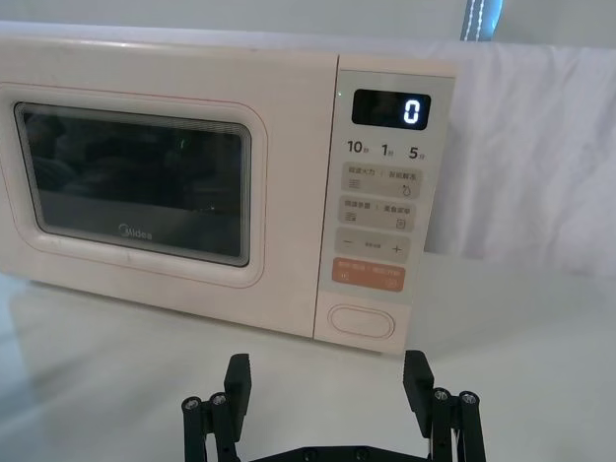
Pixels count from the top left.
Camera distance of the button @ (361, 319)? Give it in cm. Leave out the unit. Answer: 33.5
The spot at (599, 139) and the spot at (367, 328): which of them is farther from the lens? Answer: spot at (599, 139)
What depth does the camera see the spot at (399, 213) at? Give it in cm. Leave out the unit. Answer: 29.4
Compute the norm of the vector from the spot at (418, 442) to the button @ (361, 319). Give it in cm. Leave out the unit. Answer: 10.2
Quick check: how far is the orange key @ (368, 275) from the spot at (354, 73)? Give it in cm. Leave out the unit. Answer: 15.5
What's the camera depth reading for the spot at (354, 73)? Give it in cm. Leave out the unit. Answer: 26.7
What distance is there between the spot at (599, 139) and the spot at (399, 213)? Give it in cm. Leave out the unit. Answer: 45.3
